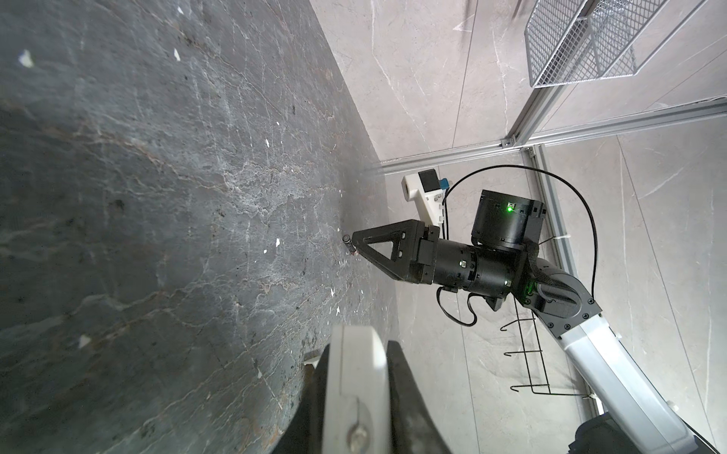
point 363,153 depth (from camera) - 536mm
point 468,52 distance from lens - 464mm
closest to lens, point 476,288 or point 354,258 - point 476,288
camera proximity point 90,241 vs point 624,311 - point 90,241
